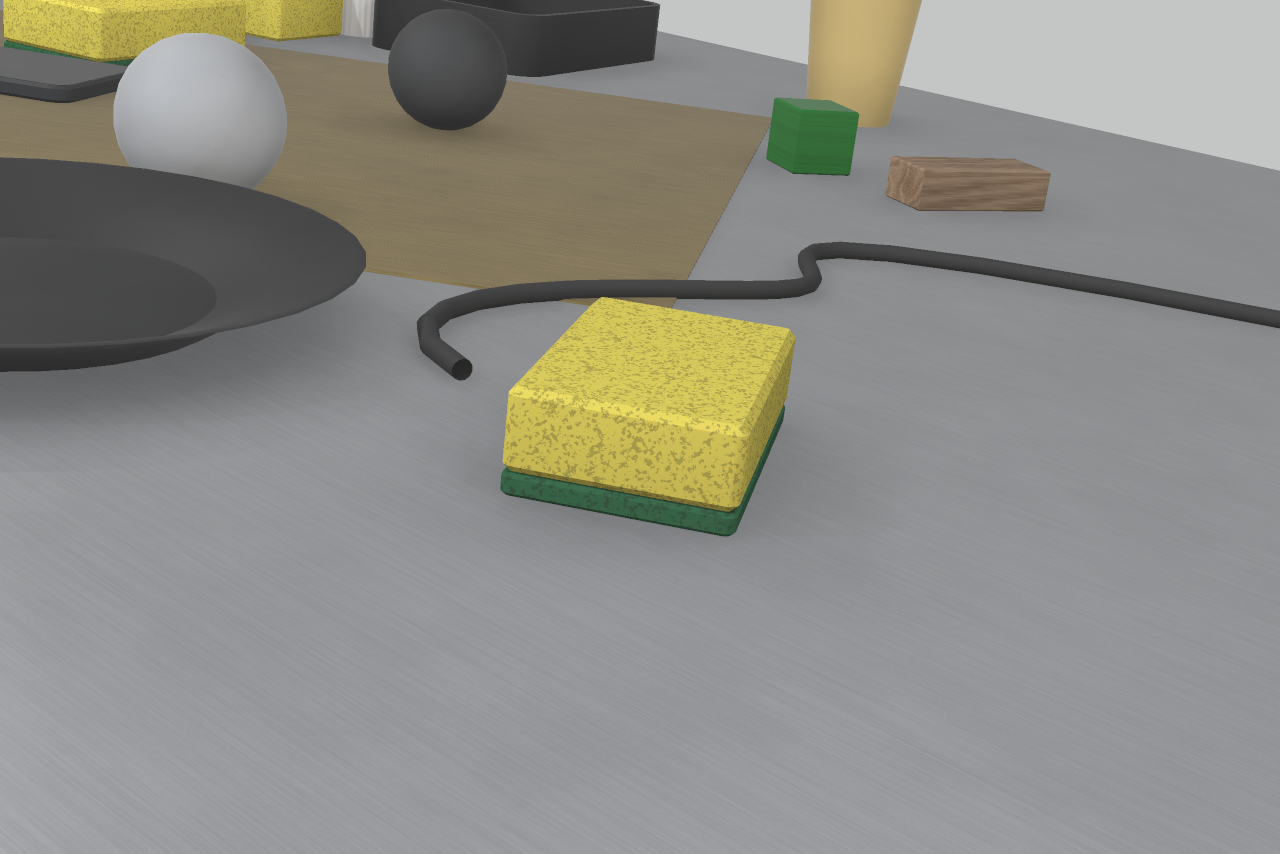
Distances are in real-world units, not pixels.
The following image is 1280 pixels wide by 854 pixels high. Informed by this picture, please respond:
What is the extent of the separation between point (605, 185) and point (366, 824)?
1.628 ft

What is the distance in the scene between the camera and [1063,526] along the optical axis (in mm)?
426

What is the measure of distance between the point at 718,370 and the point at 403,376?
0.101 meters

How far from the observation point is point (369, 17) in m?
1.070

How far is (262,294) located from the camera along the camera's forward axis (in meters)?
0.502

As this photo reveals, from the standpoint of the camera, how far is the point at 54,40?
85.5cm

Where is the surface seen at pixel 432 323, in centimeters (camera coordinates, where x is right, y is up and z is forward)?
(-6.2, 3.1, 50.5)

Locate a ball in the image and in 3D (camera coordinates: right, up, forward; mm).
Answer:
(447, 69), at (-89, 165, 777)

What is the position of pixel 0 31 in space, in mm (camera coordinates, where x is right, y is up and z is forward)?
(-356, 220, 935)

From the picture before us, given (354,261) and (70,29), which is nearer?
(354,261)

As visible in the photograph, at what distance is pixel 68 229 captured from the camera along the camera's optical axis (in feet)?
1.825

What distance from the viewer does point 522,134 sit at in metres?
0.825

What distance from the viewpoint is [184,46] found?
23.54 inches

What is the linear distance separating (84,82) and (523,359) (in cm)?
38.4

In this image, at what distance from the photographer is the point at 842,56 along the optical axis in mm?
949

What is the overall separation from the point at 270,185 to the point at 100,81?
0.179 metres

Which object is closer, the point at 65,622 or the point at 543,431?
the point at 65,622

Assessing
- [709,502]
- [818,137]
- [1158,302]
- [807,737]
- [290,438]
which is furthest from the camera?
[818,137]
